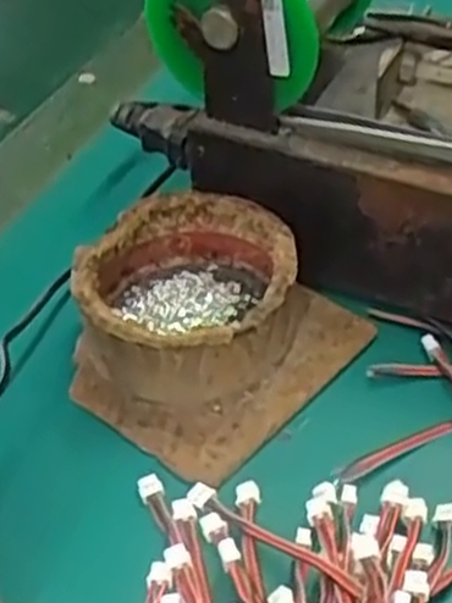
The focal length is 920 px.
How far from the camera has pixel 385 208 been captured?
34.6 centimetres

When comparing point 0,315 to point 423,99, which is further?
point 0,315

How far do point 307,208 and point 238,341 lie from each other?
0.07 meters

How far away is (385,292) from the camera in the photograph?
0.38m

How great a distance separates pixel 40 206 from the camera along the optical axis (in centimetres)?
44.5

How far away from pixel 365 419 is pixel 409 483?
35mm

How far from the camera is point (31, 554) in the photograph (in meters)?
0.33

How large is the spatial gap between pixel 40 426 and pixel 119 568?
0.06 metres

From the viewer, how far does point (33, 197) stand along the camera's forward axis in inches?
17.60

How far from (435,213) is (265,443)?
10.6 cm

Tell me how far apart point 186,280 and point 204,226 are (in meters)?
0.02

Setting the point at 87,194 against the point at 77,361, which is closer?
the point at 77,361

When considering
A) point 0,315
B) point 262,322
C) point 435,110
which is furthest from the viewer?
point 0,315

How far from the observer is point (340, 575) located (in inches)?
11.00

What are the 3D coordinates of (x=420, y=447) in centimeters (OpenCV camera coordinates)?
(7.1, 5.3, 32.9)

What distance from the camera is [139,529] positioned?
328 mm

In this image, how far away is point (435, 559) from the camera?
29.5 centimetres

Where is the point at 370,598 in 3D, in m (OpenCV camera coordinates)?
(0.043, 0.089, 0.273)

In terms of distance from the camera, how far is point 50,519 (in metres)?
0.33

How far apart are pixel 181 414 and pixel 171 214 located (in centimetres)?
8.8

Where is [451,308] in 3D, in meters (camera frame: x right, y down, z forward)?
(0.091, 0.003, 0.365)

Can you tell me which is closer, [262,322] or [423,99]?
[262,322]

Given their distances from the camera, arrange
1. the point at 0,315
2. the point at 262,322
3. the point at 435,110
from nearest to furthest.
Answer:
the point at 262,322
the point at 435,110
the point at 0,315
